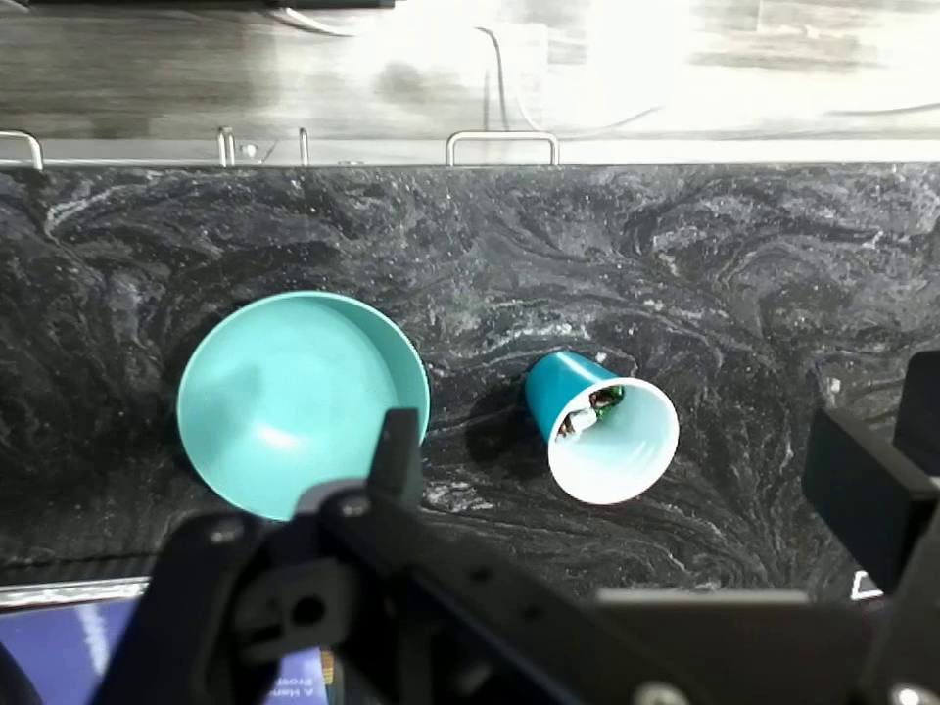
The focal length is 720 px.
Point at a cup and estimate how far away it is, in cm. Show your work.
Pixel: (607, 417)
Edge pixels: (529, 408), (669, 462)
Size in pixels = √((669 − 529)² + (462 − 408)²) = 150 px
Physical size ≈ 11.1 cm
Depth = focal length × physical size ÷ size in pixels = 720 × 11.1 ÷ 150 = 53.3 cm
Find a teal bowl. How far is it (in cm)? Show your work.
Pixel: (302, 368)
Edge pixels: (188, 455), (404, 336)
Size in pixels = √((404 − 188)² + (455 − 336)²) = 247 px
Physical size ≈ 17.0 cm
Depth = focal length × physical size ÷ size in pixels = 720 × 17.0 ÷ 247 = 49.6 cm
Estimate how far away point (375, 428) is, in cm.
56.3
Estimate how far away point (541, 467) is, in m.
0.633
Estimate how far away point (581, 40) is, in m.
1.230
